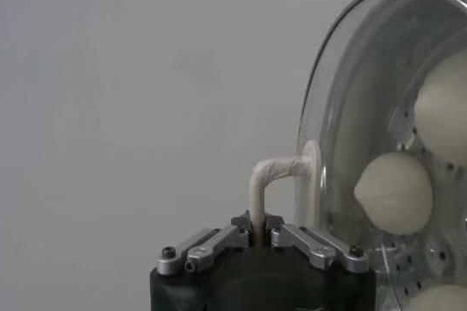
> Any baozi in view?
yes
